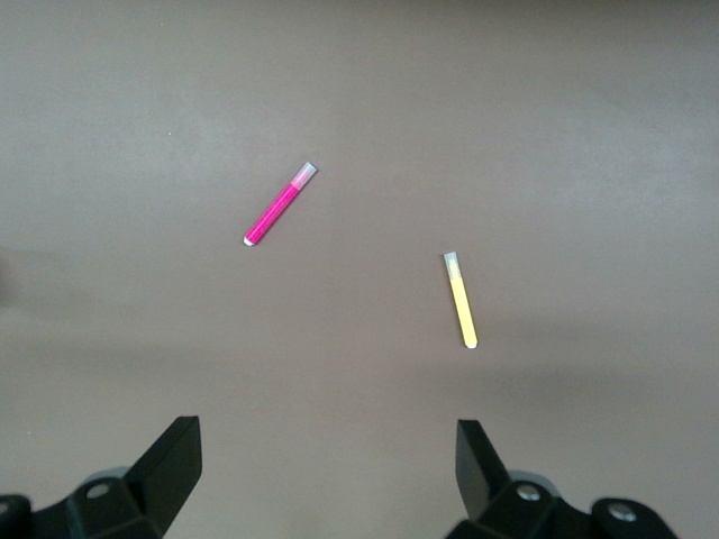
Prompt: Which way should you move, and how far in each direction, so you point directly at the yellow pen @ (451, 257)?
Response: Right 0.132 m / up 0.030 m.

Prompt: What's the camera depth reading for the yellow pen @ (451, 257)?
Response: ~0.574 m.

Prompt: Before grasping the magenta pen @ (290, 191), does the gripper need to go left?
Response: Yes.

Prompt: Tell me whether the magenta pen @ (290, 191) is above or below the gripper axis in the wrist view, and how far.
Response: Up 0.116 m.

